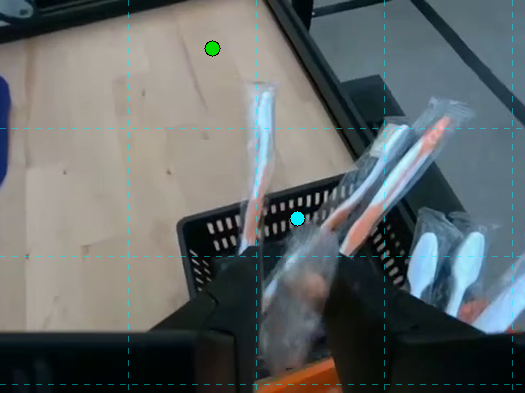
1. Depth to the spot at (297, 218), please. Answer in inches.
11.0 in
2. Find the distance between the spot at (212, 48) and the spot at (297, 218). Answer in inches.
9.8 in
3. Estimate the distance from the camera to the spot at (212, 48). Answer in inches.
16.4 in
